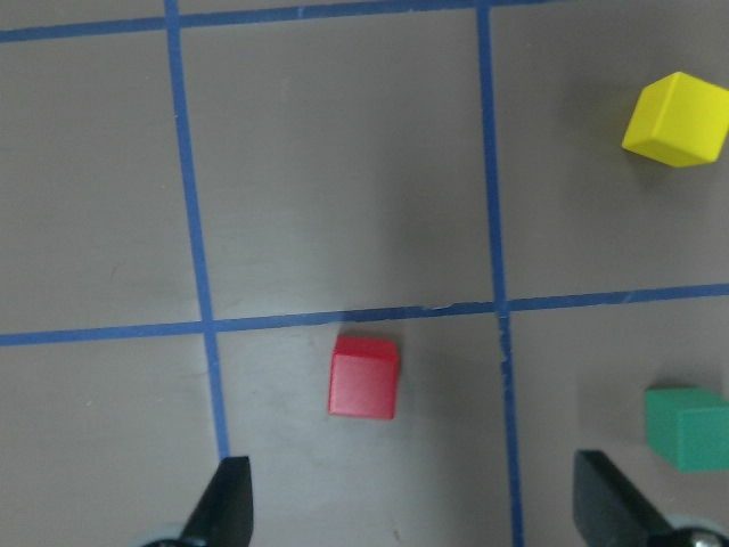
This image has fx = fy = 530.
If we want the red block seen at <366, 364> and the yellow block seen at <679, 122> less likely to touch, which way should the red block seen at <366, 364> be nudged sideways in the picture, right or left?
left
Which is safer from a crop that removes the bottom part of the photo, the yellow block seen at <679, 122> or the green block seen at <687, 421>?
the yellow block
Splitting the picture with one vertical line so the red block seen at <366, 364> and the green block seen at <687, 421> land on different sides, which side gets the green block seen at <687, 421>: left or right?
right
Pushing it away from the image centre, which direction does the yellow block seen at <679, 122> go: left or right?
right
